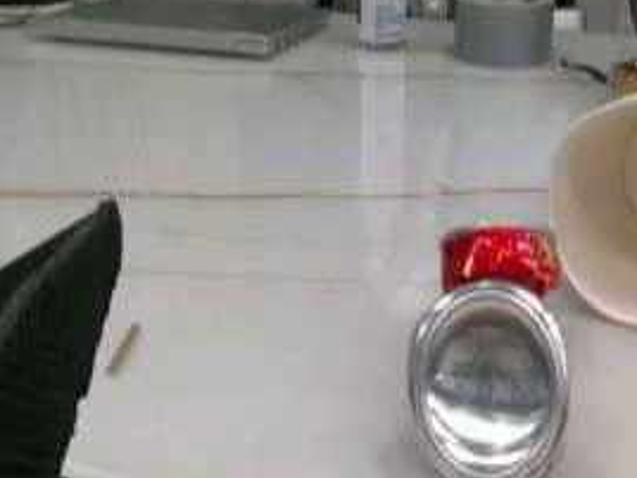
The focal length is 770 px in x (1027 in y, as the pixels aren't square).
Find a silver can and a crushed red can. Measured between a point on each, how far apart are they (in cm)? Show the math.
Silver can: at (486, 346), depth ≈ 27.3 cm
Crushed red can: at (516, 255), depth ≈ 33.5 cm
Offset in the image plane ≈ 3.1 cm
Depth offset = 33.5 - 27.3 = 6.2 cm
Distance = sqrt(offset in the image plane^2 + depth offset^2) = sqrt(3.1^2 + 6.2^2) = 6.9 cm
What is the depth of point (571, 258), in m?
0.384
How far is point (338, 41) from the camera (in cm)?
88.6
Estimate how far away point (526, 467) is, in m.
0.265
